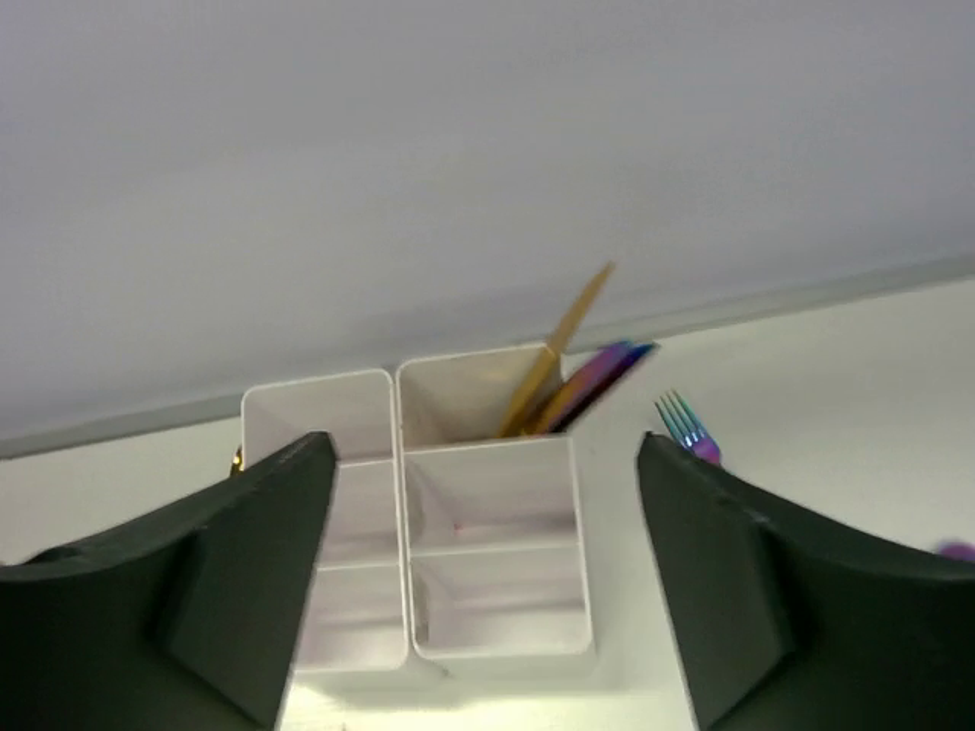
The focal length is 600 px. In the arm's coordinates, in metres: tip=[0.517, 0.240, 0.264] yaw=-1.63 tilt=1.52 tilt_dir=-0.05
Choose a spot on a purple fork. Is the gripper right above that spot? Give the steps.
Purple fork: at (681, 422)
Spot straight below the gripper: (565, 642)
Offset right in the picture ≈ 0.091 m
Offset up in the picture ≈ 0.157 m
Picture right, in the arm's axes = (cos(yaw), sin(yaw)) = (cos(-1.63), sin(-1.63)) = (-0.059, -0.998)
Picture up, in the arm's axes = (-sin(yaw), cos(yaw)) = (0.998, -0.059)
Move = offset right × picture right + offset up × picture up = 0.091 × (-0.059, -0.998) + 0.157 × (0.998, -0.059) = (0.151, -0.100) m
New position = tip + move = (0.517, 0.240) + (0.151, -0.100) = (0.668, 0.140) m
Length of the move = √(0.151² + (-0.100)²) = 0.181 m
Lined up (within 0.02 m)? 0.181 ≥ 0.02, so no
